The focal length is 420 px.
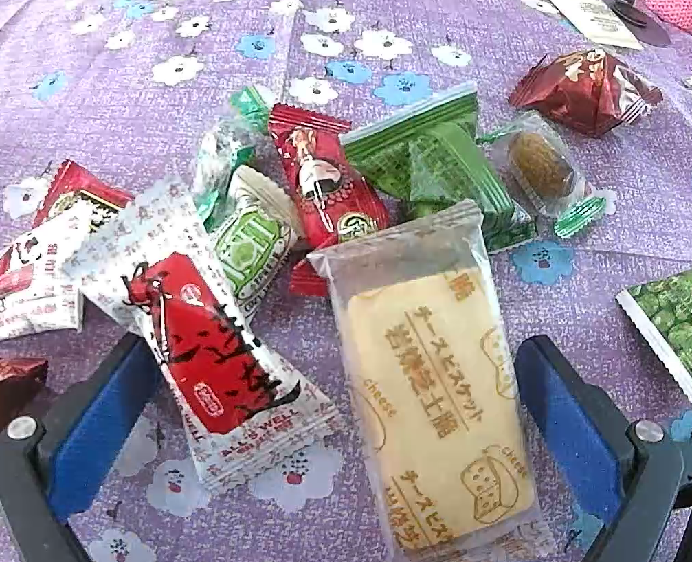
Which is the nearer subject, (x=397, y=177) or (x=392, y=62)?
(x=397, y=177)

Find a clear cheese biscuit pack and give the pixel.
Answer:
(436,387)

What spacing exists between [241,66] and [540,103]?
13.9 cm

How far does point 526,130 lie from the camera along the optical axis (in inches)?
5.39

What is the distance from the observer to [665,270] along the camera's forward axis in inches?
5.14

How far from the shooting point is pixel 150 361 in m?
0.10

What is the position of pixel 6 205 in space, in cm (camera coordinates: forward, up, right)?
(13.7, 2.6, -14.6)

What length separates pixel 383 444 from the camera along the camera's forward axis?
0.09 metres

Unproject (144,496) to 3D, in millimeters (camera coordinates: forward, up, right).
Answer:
(95, -60, -53)

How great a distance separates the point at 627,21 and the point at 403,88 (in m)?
0.24

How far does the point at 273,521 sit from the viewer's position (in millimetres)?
95

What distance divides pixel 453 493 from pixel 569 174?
0.11 m

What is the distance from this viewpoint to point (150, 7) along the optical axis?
0.689 ft

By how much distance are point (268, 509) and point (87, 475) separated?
0.05 m

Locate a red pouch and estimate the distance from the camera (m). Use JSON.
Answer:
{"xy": [581, 92], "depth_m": 0.148}

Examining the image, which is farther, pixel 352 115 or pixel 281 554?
pixel 352 115

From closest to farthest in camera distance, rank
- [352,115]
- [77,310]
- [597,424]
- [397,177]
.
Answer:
1. [597,424]
2. [77,310]
3. [397,177]
4. [352,115]

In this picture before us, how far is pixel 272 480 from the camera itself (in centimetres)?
10.1

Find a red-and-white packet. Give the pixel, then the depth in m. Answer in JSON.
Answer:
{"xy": [209, 360], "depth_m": 0.089}

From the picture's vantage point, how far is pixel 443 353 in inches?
3.62
